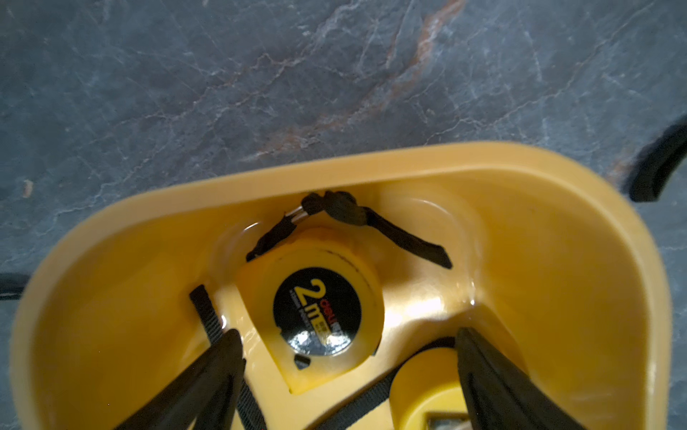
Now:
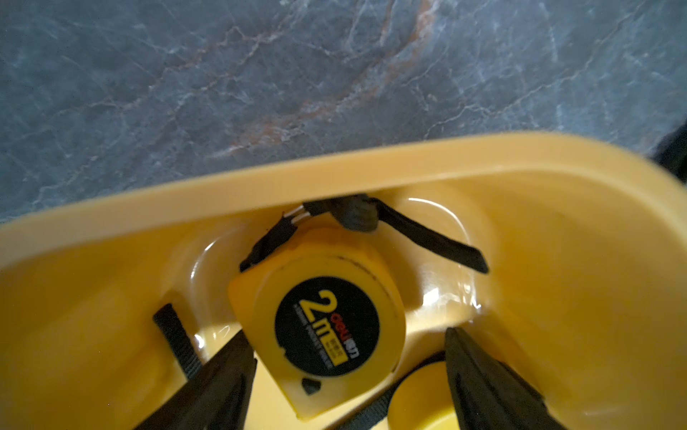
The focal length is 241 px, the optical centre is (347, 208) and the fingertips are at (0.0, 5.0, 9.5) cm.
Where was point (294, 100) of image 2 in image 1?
[312, 114]
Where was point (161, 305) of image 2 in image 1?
[196, 285]
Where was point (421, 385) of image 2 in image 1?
[418, 368]
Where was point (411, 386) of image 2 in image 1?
[409, 369]
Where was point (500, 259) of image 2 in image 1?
[490, 254]
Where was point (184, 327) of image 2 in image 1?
[213, 305]
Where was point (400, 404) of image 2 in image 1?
[399, 384]
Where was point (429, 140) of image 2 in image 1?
[413, 147]
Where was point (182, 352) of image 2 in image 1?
[211, 327]
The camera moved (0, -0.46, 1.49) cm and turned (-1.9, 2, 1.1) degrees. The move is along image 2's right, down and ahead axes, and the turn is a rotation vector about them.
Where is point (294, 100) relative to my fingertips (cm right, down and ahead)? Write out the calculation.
In image 1: (312, 114)
Lens distortion: small
Without the rotation = (312, 114) rotated by (1.9, -2, -1.1) degrees = (301, 105)
Parallax in x = 301 - 294 = 7 px, too small to triangulate
Depth ≈ 9.3 cm
Right of the camera ≈ -2.1 cm
Down from the camera ≈ -3.9 cm
Offset = (right, down, depth) - fingertips = (-2.1, -3.9, 9.3) - (0.0, 5.0, 9.5) = (-2.1, -8.9, -0.2) cm
Would closing now pinch that exact spot? no
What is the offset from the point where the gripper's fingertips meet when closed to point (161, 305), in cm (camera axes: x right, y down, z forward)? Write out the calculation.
In image 1: (196, 285)
Lens distortion: small
Without the rotation = (196, 285) rotated by (1.9, -2, -1.1) degrees = (187, 281)
Parallax in x = 187 - 161 = 26 px
Pixels from centre = 187 - 347 = -160 px
Depth = (focal length × move right - pixels from centre × move ahead) / parallax = (241 × 0 - (-160) × 1.49) / 26 = (0 - (-238.4)) / 26 = 238.4 / 26 = 9.2 cm
Right of the camera ≈ -7.1 cm
Down from the camera ≈ 3.5 cm
Offset = (right, down, depth) - fingertips = (-7.1, 3.5, 9.2) - (0.0, 5.0, 9.5) = (-7.1, -1.5, -0.3) cm
Would closing now pinch that exact spot? no
